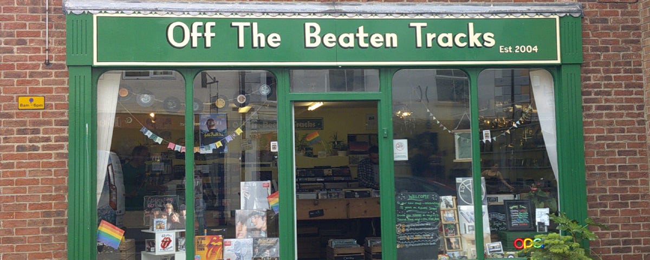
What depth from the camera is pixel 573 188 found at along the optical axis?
6.59 meters

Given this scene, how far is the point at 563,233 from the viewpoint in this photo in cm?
673

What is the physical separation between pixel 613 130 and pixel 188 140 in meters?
4.63

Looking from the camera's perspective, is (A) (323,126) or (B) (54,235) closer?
(B) (54,235)

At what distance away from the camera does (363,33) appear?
6418mm

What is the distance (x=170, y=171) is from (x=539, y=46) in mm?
4186

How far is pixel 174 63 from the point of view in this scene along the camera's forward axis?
20.2 ft

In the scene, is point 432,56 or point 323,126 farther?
point 323,126

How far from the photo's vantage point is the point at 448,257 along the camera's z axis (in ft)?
21.8

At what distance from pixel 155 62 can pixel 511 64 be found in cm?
379

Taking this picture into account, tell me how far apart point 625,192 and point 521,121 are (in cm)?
137

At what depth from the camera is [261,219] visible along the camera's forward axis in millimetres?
6473

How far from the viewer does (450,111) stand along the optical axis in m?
6.68

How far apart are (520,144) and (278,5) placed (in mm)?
3087

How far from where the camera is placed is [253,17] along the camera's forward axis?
6.29 metres

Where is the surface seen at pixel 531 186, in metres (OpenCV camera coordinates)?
(2.33, 0.64, 6.83)

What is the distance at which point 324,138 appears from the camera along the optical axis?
1143 centimetres

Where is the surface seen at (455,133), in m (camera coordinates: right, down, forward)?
(1.44, 0.04, 6.68)

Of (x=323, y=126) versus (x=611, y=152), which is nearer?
(x=611, y=152)

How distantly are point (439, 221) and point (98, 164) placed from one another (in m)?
3.68

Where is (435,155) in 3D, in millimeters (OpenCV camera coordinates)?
(1216, 282, 6645)
